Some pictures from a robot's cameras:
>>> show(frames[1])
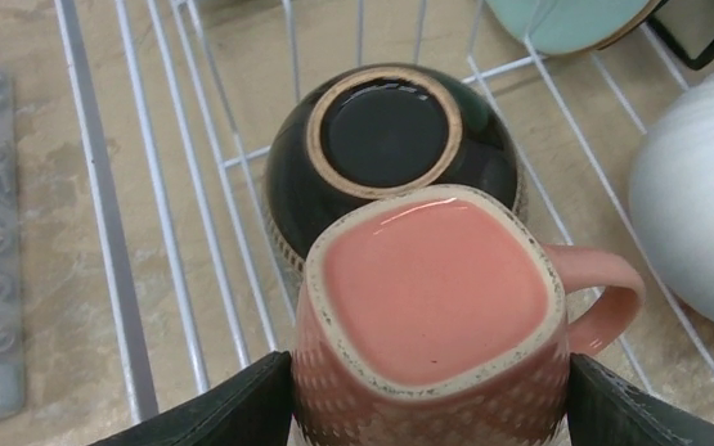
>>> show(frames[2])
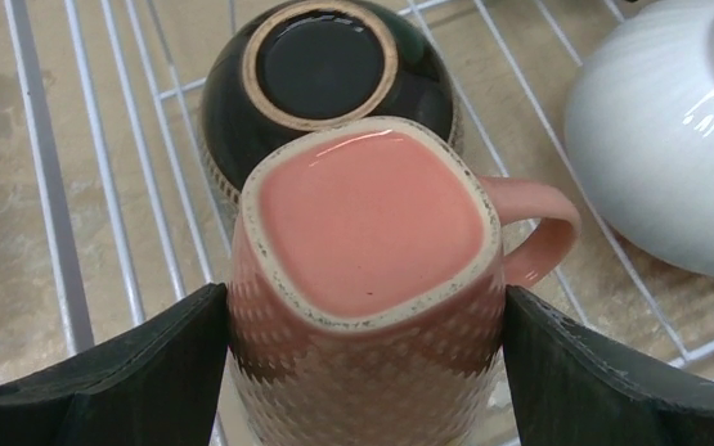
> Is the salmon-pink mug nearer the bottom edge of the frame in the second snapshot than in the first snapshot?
no
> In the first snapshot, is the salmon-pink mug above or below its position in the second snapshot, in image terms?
below
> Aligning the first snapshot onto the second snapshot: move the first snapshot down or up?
up
